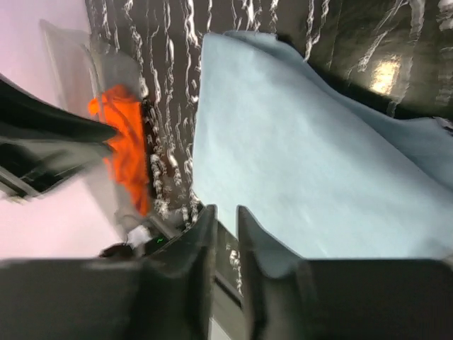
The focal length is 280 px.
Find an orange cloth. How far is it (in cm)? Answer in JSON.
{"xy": [127, 142], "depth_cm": 57.0}
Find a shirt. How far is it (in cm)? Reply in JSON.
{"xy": [304, 163], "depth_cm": 23.1}
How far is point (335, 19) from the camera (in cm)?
20.2
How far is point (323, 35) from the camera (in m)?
0.214
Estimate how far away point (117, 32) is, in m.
0.498
